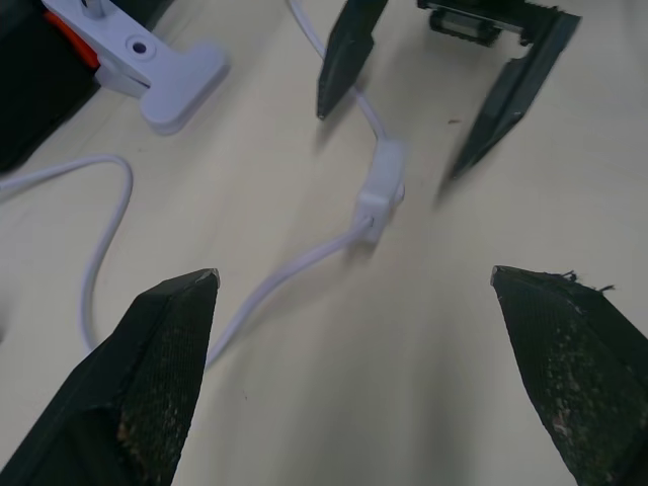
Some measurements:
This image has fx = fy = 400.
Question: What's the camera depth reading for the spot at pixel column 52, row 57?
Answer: around 0.245 meters

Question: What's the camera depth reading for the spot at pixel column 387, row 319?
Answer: around 0.181 meters

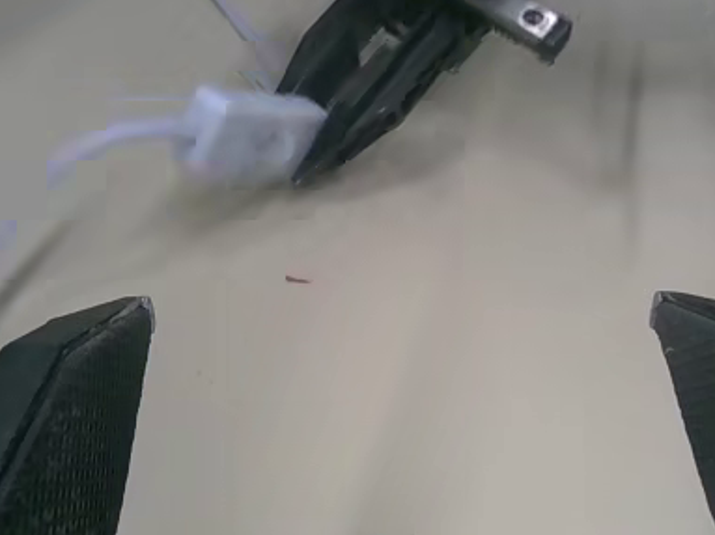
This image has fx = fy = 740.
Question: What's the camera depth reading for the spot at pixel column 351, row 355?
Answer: around 0.226 meters

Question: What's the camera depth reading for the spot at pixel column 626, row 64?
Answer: around 0.367 meters

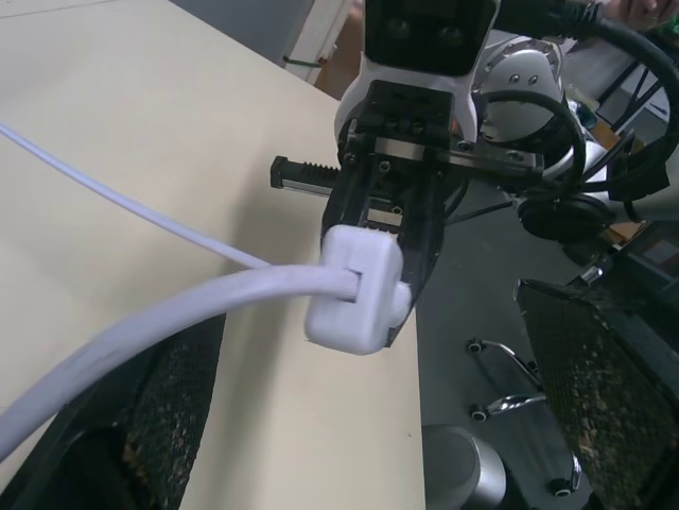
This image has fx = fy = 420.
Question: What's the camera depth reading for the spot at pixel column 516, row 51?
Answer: around 0.233 meters

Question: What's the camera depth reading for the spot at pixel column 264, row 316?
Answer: around 0.266 meters

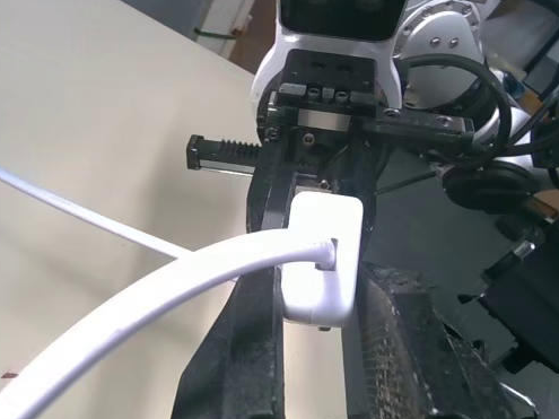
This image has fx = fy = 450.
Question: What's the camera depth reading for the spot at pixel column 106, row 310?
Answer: around 0.060 meters

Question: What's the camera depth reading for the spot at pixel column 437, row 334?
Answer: around 0.067 meters

